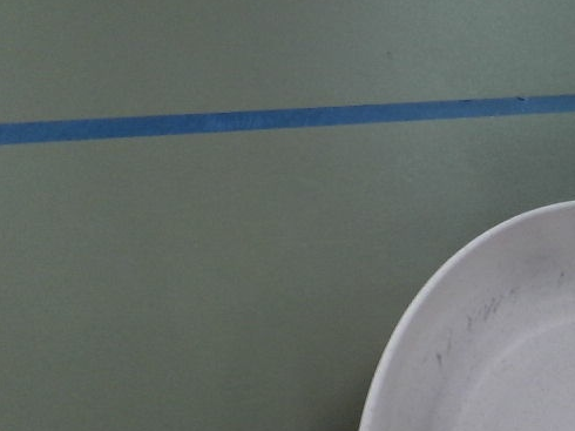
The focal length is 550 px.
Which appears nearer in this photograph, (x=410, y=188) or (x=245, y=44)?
(x=410, y=188)

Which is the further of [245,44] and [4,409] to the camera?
[245,44]

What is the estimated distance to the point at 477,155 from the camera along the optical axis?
249 millimetres

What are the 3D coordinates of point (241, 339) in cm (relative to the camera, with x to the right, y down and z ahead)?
(-1.7, 4.7, 20.5)

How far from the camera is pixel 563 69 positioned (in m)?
0.275

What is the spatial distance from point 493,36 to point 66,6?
0.684 ft

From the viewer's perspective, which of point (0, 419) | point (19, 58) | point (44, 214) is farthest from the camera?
point (19, 58)

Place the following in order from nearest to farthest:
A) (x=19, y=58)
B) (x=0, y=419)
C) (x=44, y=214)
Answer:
(x=0, y=419)
(x=44, y=214)
(x=19, y=58)

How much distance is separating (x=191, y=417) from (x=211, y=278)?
0.052 m

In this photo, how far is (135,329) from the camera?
20.4 cm

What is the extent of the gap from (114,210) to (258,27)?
4.47 inches

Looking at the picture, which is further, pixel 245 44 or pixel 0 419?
pixel 245 44

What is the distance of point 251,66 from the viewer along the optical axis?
25.8 cm

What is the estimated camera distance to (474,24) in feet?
0.926

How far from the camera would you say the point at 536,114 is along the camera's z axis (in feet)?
0.858

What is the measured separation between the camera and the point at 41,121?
0.236 meters

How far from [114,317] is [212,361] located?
4.0 centimetres

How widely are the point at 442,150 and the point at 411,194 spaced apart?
2.9 centimetres

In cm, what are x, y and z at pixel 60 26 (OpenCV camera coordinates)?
(-10.3, -8.6, 25.8)

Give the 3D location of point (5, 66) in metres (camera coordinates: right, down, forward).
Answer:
(-0.122, -0.064, 0.246)

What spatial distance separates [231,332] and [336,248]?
0.054 m

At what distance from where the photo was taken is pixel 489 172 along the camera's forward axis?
0.246 metres

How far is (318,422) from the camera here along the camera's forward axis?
195 millimetres
